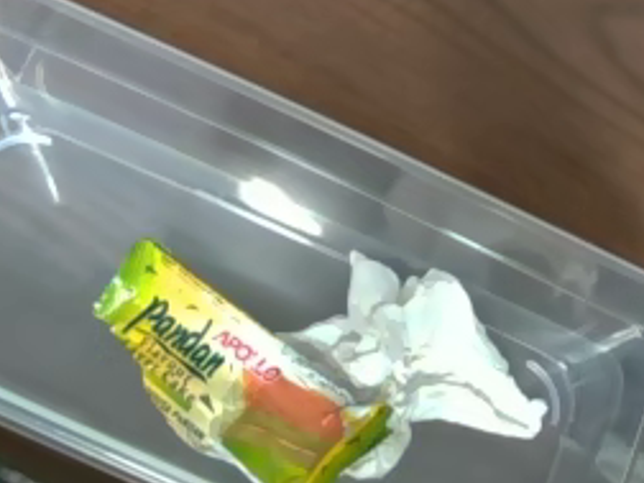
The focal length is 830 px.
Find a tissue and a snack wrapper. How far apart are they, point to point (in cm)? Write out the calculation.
Tissue: pixel (422, 353), depth ≈ 33.9 cm
Snack wrapper: pixel (231, 376), depth ≈ 34.1 cm
Gap in the image plane ≈ 7.9 cm
Depth gap = 34.1 − 33.9 = 0.2 cm
Total distance = √(gap in the image plane² + depth gap²) = √(7.9² + 0.2²) = 7.9 cm
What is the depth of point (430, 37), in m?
0.427
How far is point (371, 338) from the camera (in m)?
0.337
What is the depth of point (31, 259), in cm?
36.7
